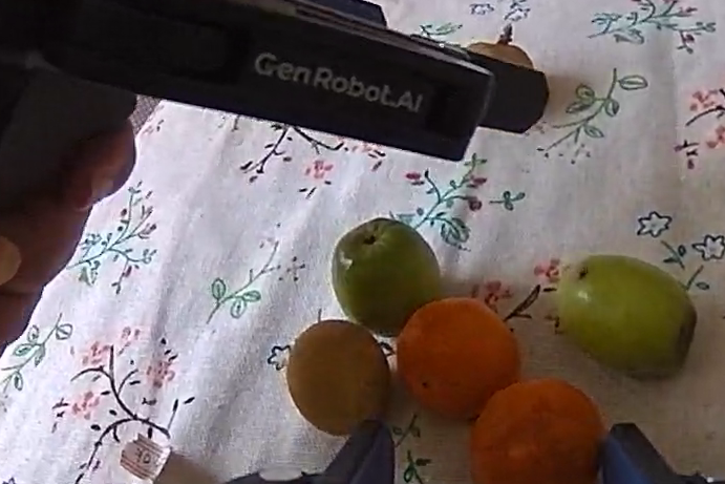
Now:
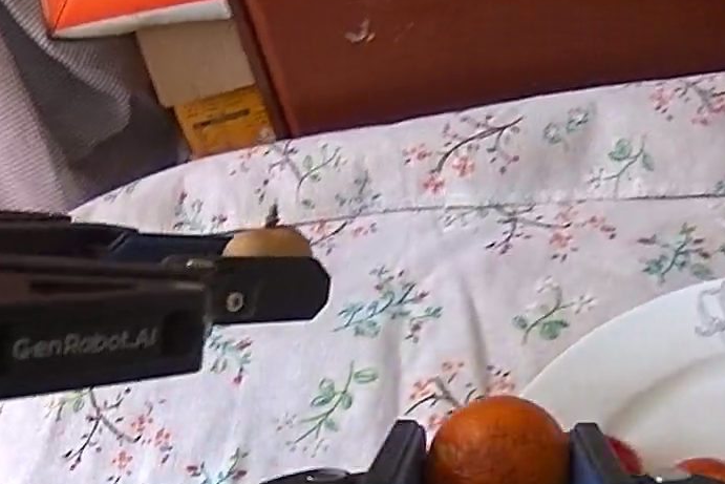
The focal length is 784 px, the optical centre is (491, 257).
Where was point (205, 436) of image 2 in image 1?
hidden
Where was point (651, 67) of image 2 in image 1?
out of view
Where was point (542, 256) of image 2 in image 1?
out of view
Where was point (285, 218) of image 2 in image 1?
out of view
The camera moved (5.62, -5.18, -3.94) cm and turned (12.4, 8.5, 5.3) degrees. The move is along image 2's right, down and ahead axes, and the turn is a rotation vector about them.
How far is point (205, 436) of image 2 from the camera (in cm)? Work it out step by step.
Same point in image 1: hidden, so can't triangulate
Depth ≈ 30.2 cm
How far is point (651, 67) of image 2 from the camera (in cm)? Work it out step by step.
Same point in image 1: out of view, so can't triangulate
Depth ≈ 40.1 cm
